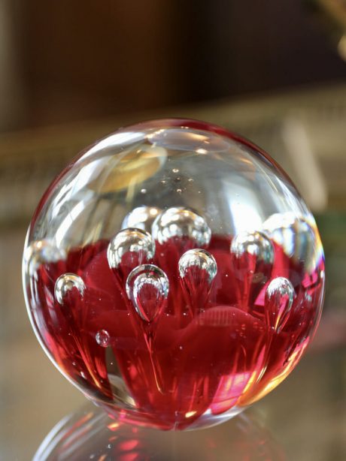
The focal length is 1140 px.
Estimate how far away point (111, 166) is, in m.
0.297
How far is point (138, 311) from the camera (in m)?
0.283
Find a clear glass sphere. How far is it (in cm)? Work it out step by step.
Location: (174, 275)
Endpoints: (138, 124), (208, 423)
Apparent span = √((208 - 138)² + (423 - 124)²) = 307 px
Real span ≈ 7.9 cm
Distance from the camera = focal length × real span / apparent span = 1140 × 7.9 / 307 = 29.3 cm
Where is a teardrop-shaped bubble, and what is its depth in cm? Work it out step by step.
Location: (251, 264)
Endpoints: (247, 309), (253, 232)
Apparent span = √((253 - 247)² + (309 - 232)²) = 77 px
Real span ≈ 2.0 cm
Distance from the camera = focal length × real span / apparent span = 1140 × 2.0 / 77 = 29.6 cm
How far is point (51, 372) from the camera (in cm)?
35.2
